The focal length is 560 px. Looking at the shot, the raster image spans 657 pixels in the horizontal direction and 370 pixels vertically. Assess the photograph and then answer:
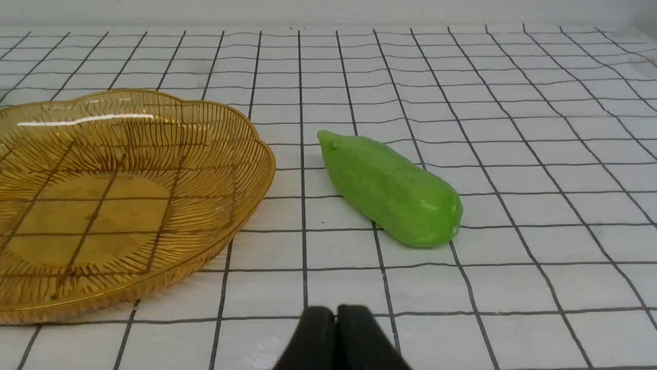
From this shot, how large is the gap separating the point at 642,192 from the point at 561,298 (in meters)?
0.147

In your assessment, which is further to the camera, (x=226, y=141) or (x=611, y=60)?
(x=611, y=60)

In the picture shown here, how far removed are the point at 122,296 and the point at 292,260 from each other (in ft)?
0.344

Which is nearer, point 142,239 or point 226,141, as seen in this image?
point 142,239

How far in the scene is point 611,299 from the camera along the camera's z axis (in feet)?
1.070

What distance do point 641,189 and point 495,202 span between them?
0.113 m

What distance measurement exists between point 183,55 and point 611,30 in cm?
52.9

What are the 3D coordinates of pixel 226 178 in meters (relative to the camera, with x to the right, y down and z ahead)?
(-0.075, -0.005, 0.416)

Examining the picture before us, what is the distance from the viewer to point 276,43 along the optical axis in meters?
0.684

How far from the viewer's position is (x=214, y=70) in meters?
0.613

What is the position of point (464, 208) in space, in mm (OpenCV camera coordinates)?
(95, 17, 399)

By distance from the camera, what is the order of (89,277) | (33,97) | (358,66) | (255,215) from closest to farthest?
(89,277) < (255,215) < (33,97) < (358,66)

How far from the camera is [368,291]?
0.328 m

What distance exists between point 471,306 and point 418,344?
0.044 metres

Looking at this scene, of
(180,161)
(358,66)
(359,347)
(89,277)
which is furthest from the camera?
(358,66)

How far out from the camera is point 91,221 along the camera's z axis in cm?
38.3

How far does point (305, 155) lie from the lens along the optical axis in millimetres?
461

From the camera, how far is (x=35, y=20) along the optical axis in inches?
28.94

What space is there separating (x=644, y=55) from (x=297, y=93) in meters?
0.401

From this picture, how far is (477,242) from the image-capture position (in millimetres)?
367

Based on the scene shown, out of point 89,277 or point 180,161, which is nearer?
point 89,277

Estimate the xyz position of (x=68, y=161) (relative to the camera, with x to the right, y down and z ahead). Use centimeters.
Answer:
(-20.6, -1.9, 44.7)

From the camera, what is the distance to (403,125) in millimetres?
506
